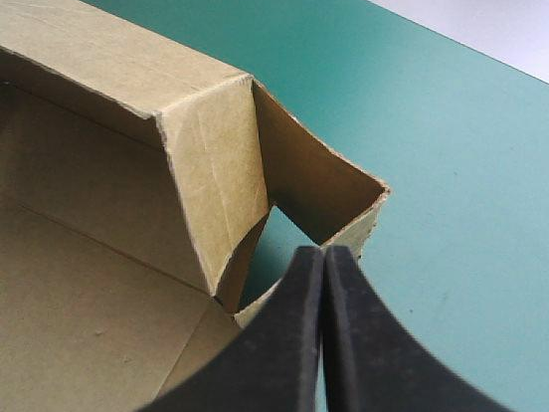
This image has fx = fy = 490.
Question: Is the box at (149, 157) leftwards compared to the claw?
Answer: Yes

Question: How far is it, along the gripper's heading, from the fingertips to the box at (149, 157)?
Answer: 0.322 meters

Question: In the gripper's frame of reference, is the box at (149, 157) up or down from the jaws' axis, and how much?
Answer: Down: 0.093 meters

